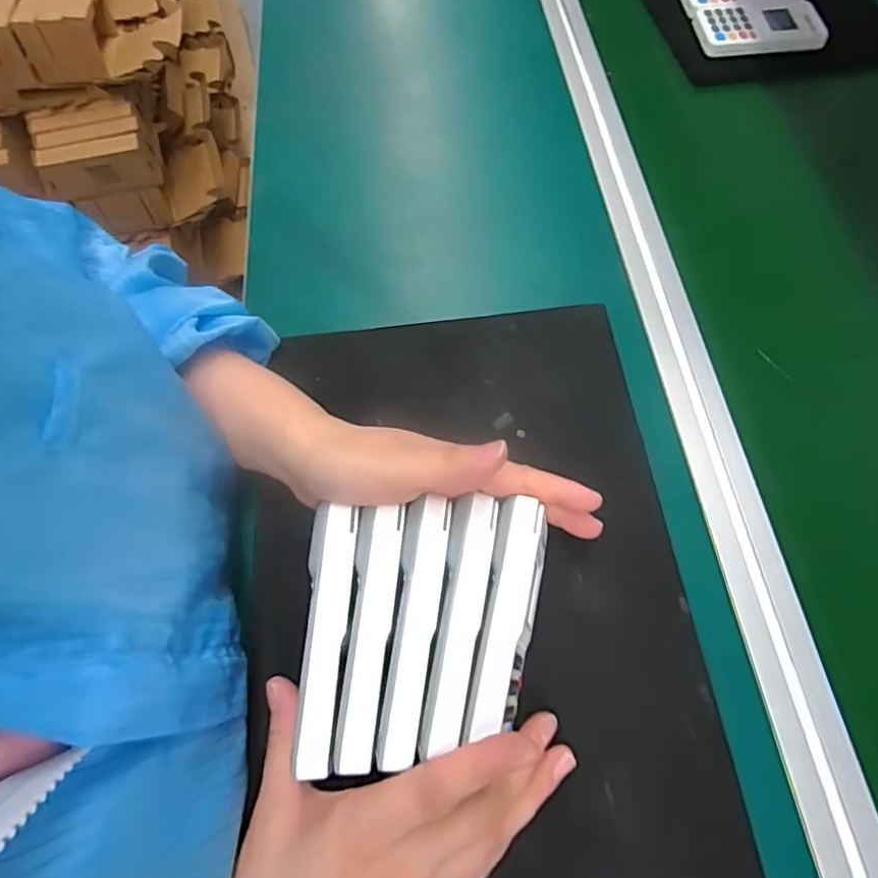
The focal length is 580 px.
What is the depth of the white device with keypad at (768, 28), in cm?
59.6
